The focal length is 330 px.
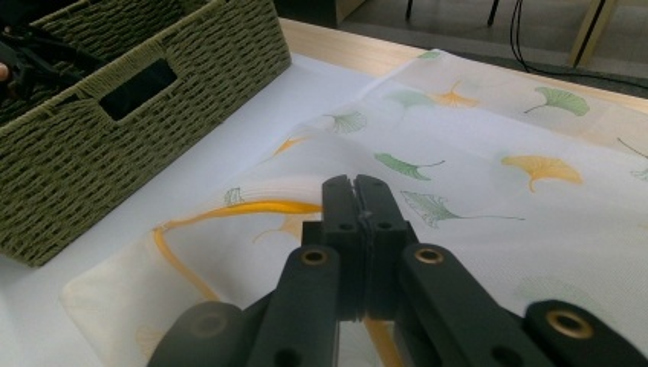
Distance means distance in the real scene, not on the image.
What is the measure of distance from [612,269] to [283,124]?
0.319 metres

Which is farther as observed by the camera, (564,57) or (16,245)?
(564,57)

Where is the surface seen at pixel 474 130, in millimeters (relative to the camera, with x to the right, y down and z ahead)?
(146, -50, 319)

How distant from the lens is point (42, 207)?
0.309m

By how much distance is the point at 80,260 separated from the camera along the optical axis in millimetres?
327

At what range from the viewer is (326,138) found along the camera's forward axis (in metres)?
0.349

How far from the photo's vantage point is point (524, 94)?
13.42 inches

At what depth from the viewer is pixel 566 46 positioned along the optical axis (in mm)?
1332

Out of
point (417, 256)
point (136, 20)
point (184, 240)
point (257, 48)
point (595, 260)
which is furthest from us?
point (136, 20)

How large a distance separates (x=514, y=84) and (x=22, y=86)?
52.1 centimetres

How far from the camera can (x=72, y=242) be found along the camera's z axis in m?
0.343

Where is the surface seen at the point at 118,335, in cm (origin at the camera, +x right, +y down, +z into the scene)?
(-16.8, 12.5, 26.9)

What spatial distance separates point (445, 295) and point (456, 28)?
1807mm

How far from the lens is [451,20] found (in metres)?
1.630

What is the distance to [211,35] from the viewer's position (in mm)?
366

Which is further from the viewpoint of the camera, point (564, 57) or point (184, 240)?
point (564, 57)

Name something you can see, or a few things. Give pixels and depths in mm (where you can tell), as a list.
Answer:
- white worktop (252, 115): 413 mm
- white mesh bag (489, 176)
- green woven basket (75, 153): 314 mm

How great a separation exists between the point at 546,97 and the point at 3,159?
1.644ft
